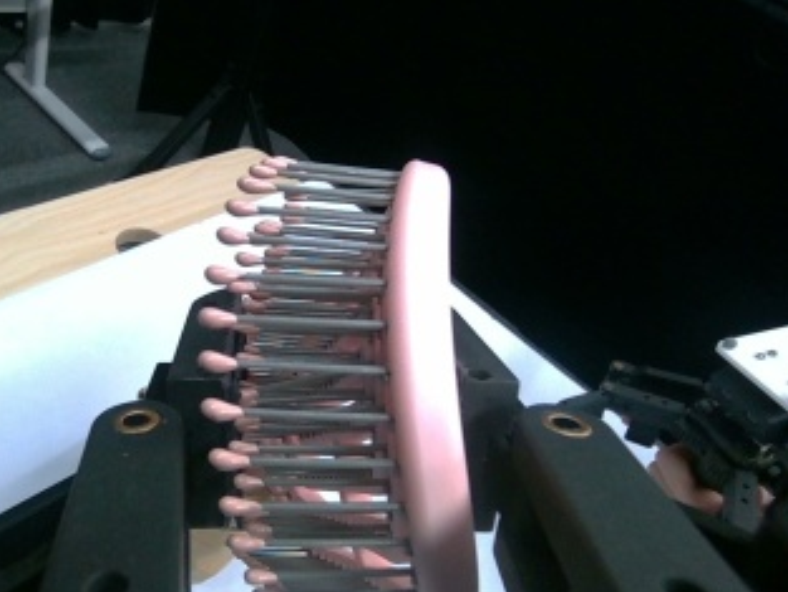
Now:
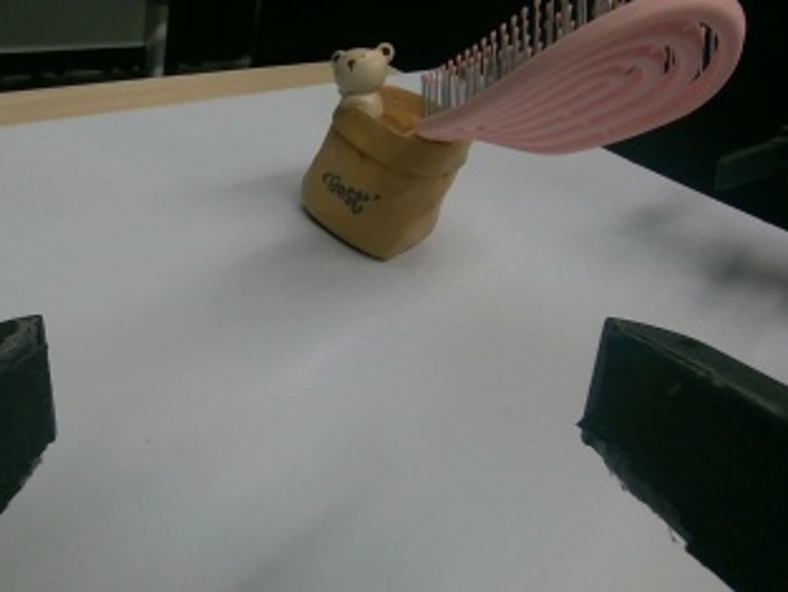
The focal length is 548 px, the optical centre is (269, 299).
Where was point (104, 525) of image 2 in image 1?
out of view
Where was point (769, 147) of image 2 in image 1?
[596, 392]
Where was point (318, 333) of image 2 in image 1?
out of view
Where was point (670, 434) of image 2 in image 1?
on the gripper
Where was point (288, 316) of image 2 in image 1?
out of view
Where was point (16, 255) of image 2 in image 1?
out of view
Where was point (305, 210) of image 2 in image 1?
hidden
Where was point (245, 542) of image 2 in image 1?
out of view
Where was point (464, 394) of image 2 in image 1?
out of view
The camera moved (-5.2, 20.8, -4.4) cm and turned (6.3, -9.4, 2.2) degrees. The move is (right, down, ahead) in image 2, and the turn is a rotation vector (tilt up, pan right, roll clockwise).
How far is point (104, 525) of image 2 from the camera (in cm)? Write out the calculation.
In image 1: out of view, so can't triangulate
Estimated depth ≈ 17.5 cm
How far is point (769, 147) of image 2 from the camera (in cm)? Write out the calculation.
In image 1: (596, 392)
Lens distortion: small
With the camera's turn undone = (596, 392) rotated by (-6.3, 9.4, -2.2) degrees = (749, 455)
Parallax in y = 455 − 147 = 308 px
Pixels from centre = 455 − 299 = 156 px
Depth = (focal length × move down − pixels from centre × move ahead) ÷ parallax = (548 × 20.8 − 156 × (-4.4)) ÷ 308 = (11398.4 − (-686.4)) ÷ 308 = 12084.8 ÷ 308 = 39.2 cm
